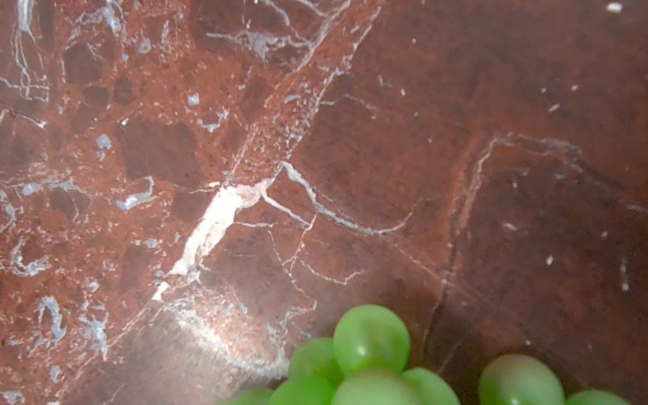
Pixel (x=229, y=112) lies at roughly 14cm from the camera.
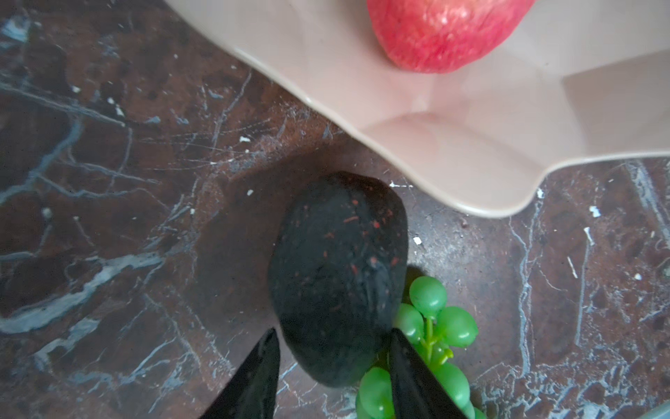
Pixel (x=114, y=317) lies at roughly 12cm from the camera.
